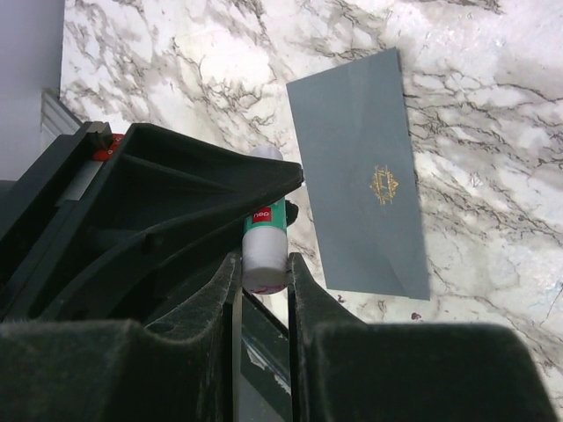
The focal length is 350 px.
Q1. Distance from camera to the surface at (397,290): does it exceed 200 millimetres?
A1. yes

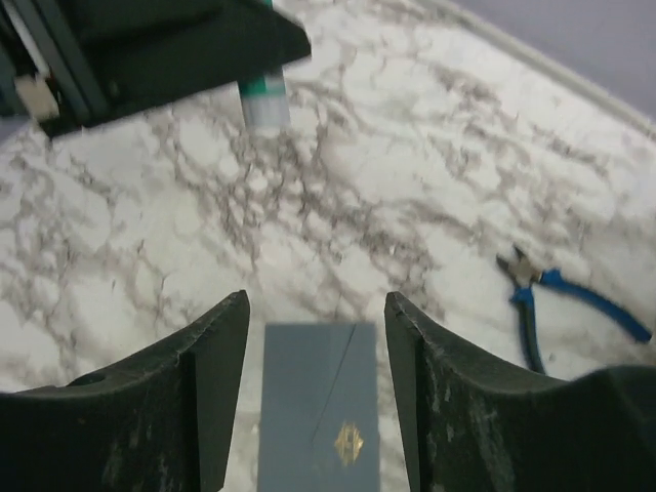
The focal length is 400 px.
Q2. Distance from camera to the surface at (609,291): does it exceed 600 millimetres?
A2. no

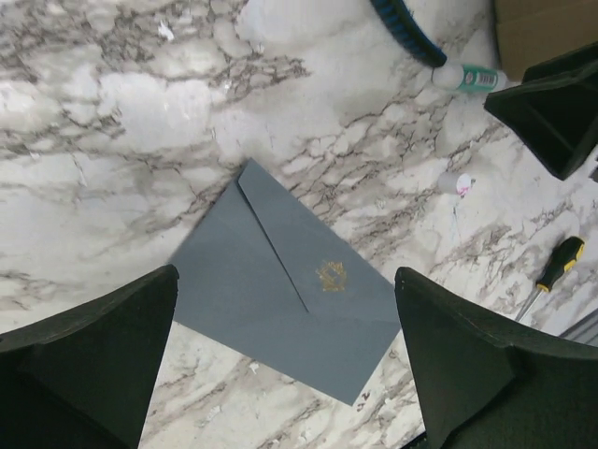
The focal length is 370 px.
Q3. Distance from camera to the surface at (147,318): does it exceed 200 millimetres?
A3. no

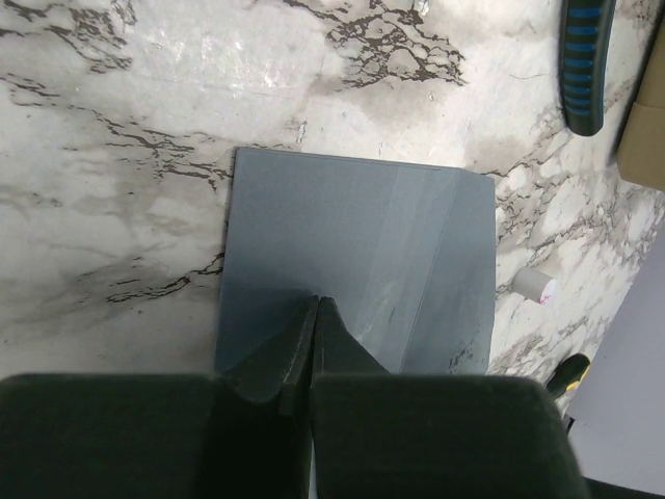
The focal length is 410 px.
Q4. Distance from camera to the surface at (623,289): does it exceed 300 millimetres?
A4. yes

